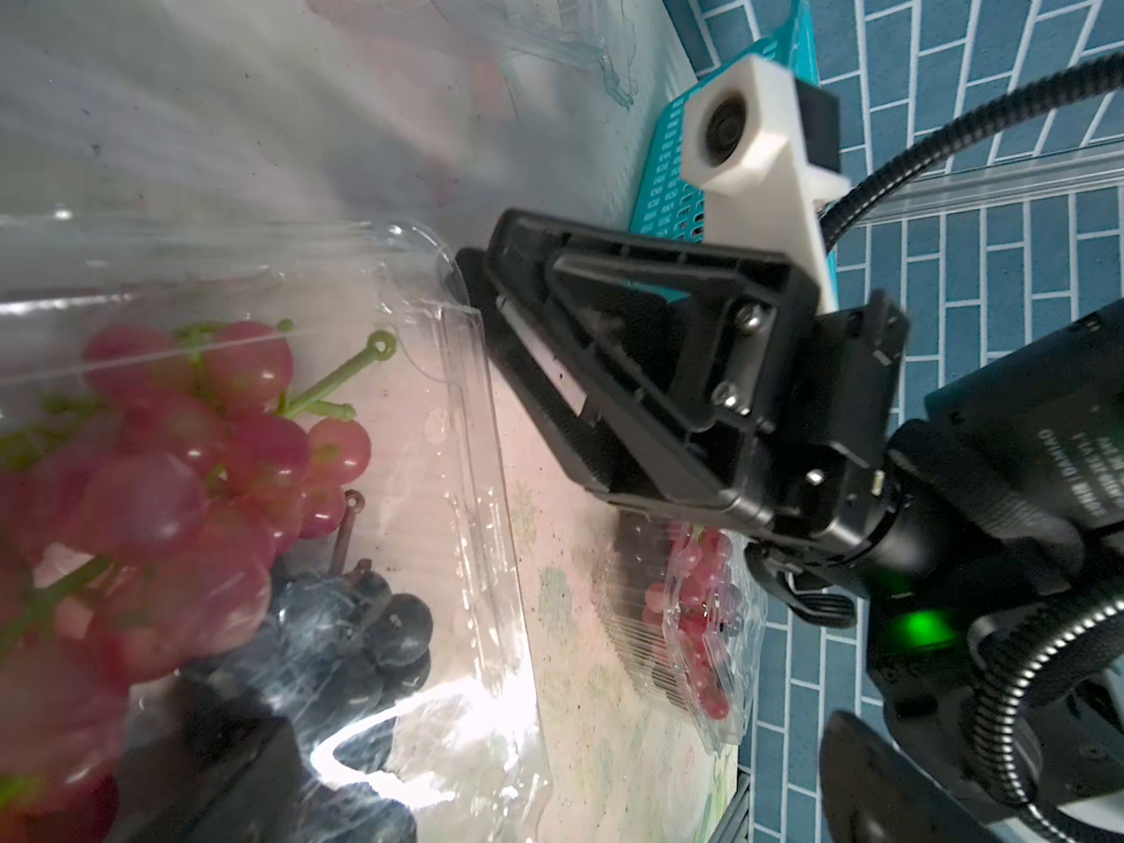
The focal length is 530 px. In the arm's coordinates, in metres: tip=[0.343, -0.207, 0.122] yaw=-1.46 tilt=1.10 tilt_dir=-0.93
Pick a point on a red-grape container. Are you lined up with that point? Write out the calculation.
Red-grape container: pixel (683, 598)
Where the gripper would land if lowered vertically: (227, 608)
Error right in the picture ≈ 0.224 m
Error up in the picture ≈ -0.049 m
Picture right, in the arm's axes = (cos(yaw), sin(yaw)) = (cos(-1.46), sin(-1.46)) = (0.111, -0.994)
Picture up, in the arm's axes = (-sin(yaw), cos(yaw)) = (0.994, 0.111)
Move = error right · picture right + error up · picture up = 0.224 · (0.111, -0.994) + (-0.049) · (0.994, 0.111) = (-0.024, -0.228) m
New position = tip + move = (0.343, -0.207) + (-0.024, -0.228) = (0.319, -0.435) m
Distance to move = √((-0.024)² + (-0.228)²) = 0.229 m
Lined up (within 0.02 m)? 0.229 ≥ 0.02, so no
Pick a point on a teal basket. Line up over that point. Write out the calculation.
Teal basket: pixel (667, 210)
Where the gripper would land if lowered vertically: (227, 608)
Error right in the picture ≈ 0.251 m
Error up in the picture ≈ 0.176 m
Picture right, in the arm's axes = (cos(yaw), sin(yaw)) = (cos(-1.46), sin(-1.46)) = (0.111, -0.994)
Picture up, in the arm's axes = (-sin(yaw), cos(yaw)) = (0.994, 0.111)
Move = error right · picture right + error up · picture up = 0.251 · (0.111, -0.994) + 0.176 · (0.994, 0.111) = (0.203, -0.230) m
New position = tip + move = (0.343, -0.207) + (0.203, -0.230) = (0.546, -0.437) m
Distance to move = √(0.203² + (-0.230)²) = 0.307 m
Lined up before the move (within 0.02 m)? 0.307 ≥ 0.02, so no
